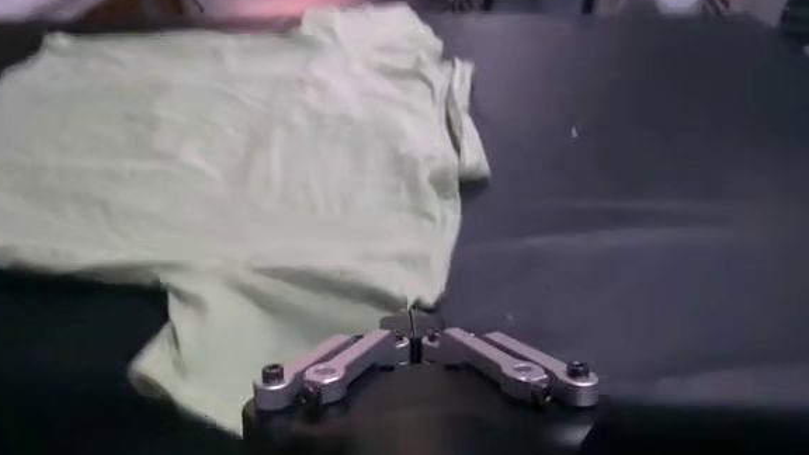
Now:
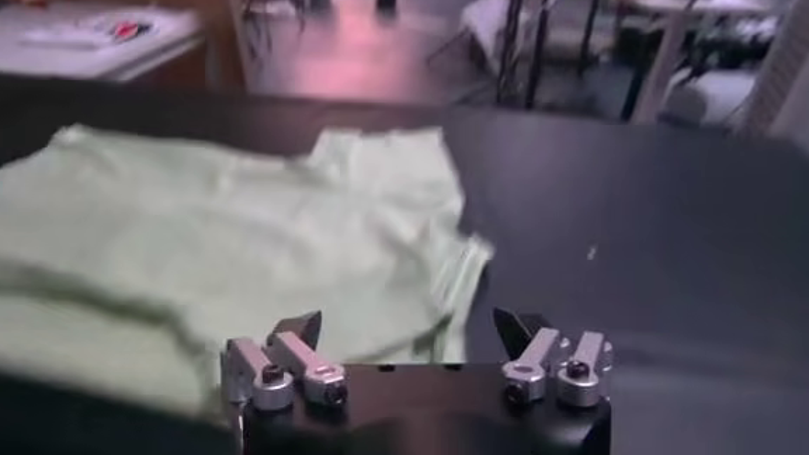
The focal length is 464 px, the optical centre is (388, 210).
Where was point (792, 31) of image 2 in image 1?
out of view
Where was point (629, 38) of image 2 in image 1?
out of view
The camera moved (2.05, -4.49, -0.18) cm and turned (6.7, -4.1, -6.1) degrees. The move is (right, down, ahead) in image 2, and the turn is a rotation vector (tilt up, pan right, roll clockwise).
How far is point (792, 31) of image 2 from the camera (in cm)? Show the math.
Same point in image 1: out of view, so can't triangulate
Estimated depth ≈ 101.0 cm
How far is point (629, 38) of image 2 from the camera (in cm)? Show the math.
Same point in image 1: out of view, so can't triangulate
Estimated depth ≈ 344.7 cm
